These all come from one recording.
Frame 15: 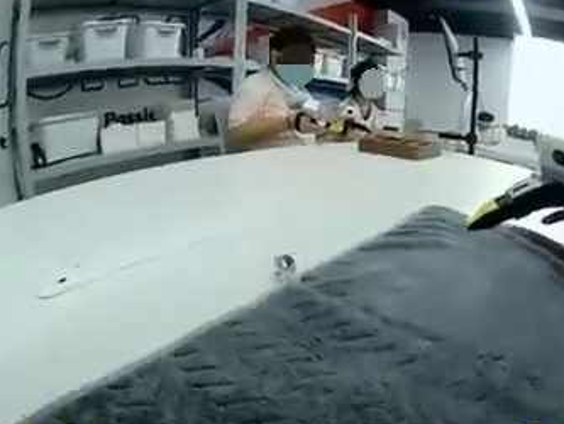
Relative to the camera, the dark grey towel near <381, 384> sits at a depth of 0.18 m.
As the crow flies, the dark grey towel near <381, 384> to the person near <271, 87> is 1.52 m.
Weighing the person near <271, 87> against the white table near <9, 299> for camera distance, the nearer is the white table.
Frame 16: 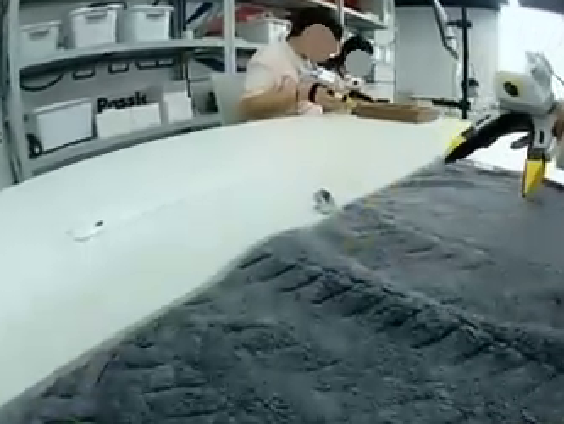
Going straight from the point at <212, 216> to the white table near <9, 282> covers 0.19 m.
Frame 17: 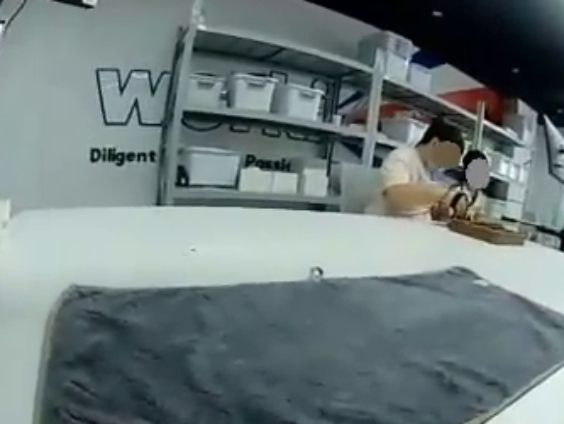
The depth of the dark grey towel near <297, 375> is 0.27 m.
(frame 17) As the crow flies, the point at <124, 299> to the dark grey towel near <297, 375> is 0.23 m.
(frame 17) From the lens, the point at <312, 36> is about 3.16 m away.
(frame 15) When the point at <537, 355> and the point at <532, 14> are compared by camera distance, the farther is the point at <532, 14>.
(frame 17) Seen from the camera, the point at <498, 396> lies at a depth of 0.25 m.
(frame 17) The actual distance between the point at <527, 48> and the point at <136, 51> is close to 3.91 m.
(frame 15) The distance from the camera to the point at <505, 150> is 2.76 m.
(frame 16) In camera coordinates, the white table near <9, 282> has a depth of 0.23 m.
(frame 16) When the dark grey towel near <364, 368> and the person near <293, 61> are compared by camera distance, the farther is the person.
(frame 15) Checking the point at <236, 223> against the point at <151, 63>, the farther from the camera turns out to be the point at <151, 63>.
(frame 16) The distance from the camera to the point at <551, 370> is 0.12 m.
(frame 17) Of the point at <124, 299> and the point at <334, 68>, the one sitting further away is the point at <334, 68>.
